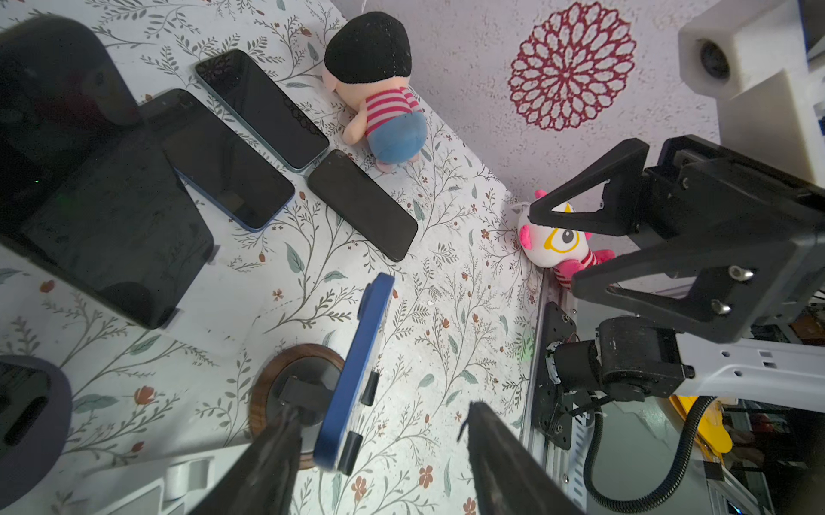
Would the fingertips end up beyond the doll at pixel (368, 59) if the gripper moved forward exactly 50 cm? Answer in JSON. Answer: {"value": true}
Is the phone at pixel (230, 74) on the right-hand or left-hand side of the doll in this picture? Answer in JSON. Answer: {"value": "left"}
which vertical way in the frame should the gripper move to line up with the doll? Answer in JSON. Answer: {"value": "up"}
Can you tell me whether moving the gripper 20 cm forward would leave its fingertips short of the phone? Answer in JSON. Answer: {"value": true}
